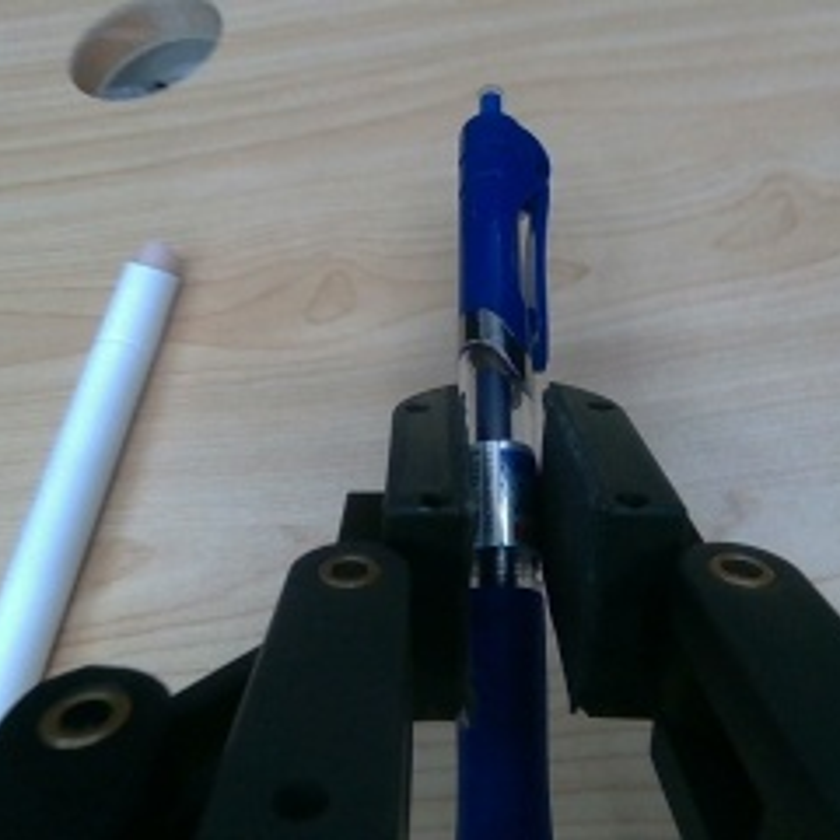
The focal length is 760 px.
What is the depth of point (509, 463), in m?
0.098
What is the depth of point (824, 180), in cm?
17.1
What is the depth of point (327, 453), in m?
0.159
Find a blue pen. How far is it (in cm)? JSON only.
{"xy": [502, 155], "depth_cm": 13.9}
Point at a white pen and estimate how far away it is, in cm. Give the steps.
Position in the image: (15, 638)
Edges: (21, 537), (83, 561)
Size in pixels = sqrt((83 - 21)^2 + (561 - 537)^2) = 66 px
Real size ≈ 1.2 cm
Depth = focal length * real size / size in pixels = 760 * 1.2 / 66 = 13.8 cm
